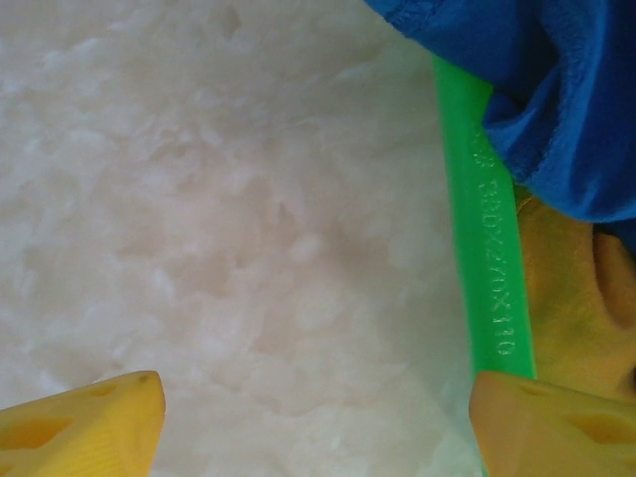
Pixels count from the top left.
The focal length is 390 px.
1. What's farther from the viewpoint: pixel (x=222, y=20) or pixel (x=486, y=286)?
Pixel (x=222, y=20)
2. For the green basket at (x=484, y=248) and the mustard garment at (x=561, y=308), which is farther from the camera?
The mustard garment
3. Could you work out the distance between the green basket at (x=484, y=248) and the mustard garment at (x=561, y=308)?
6.1cm
4. How far off is pixel (x=363, y=301) from whoever took this picture?
19.6cm
5. How far back from the lens is pixel (x=267, y=294)?
20.2cm
